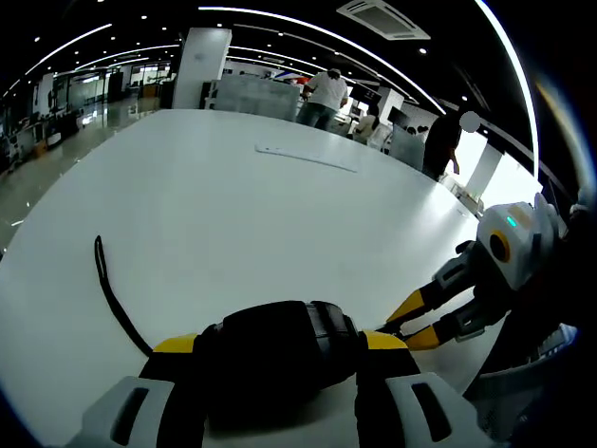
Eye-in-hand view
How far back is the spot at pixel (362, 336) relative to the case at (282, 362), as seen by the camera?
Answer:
around 2.5 cm
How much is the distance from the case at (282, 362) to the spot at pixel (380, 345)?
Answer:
around 4.9 cm
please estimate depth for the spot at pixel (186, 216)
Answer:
around 21.1 cm
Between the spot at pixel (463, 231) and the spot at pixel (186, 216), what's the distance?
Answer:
around 78.7 cm
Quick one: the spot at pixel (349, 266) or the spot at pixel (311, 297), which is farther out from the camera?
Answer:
the spot at pixel (349, 266)
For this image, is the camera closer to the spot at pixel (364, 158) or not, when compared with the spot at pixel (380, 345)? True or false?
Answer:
false
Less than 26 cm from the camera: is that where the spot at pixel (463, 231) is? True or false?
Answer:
false
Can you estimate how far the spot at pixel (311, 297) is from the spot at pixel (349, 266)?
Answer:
around 7.1 cm
